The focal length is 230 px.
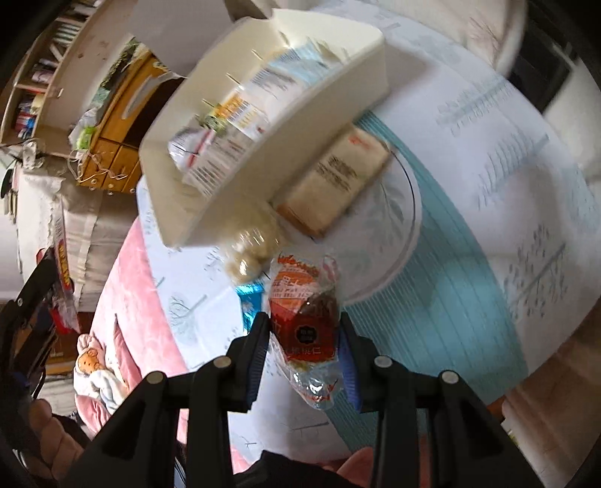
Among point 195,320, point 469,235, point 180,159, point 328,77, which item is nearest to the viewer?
point 328,77

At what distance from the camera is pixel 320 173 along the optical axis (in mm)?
222

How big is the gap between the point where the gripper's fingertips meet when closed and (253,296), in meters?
0.133

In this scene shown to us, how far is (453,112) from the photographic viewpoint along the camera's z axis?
0.576 feet

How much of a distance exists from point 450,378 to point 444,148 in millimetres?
219

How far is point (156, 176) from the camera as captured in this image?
0.273m

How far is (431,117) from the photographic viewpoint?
188 millimetres

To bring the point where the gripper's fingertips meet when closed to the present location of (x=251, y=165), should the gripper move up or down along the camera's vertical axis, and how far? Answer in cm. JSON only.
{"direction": "up", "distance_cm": 11.3}

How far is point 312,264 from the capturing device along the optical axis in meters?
0.120

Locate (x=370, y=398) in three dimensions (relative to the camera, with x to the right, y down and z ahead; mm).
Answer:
(23, 46, 63)

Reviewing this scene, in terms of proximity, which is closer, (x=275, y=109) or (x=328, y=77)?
(x=328, y=77)

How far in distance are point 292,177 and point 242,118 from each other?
0.421ft

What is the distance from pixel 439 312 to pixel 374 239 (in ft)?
0.317

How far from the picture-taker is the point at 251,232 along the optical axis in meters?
0.241

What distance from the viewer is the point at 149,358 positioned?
2.115 feet

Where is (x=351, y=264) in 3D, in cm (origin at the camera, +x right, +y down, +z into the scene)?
(5.0, 0.7, 22.7)

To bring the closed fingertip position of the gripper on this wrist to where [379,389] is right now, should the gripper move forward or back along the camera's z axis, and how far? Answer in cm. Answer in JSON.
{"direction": "back", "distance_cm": 6.3}

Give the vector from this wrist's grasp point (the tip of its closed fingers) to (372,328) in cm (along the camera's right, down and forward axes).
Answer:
(7.1, 3.4, 8.6)

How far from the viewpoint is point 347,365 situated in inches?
3.38

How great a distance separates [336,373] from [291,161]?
183 mm

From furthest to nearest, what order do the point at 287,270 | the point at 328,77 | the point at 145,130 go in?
the point at 145,130
the point at 328,77
the point at 287,270

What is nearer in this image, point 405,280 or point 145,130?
point 405,280

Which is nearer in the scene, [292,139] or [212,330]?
[292,139]

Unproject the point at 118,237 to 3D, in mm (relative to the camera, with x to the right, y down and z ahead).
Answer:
(-1258, -139, 1232)

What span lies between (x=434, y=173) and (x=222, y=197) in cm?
20.3

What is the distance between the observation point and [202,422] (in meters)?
0.048

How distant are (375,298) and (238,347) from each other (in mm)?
161
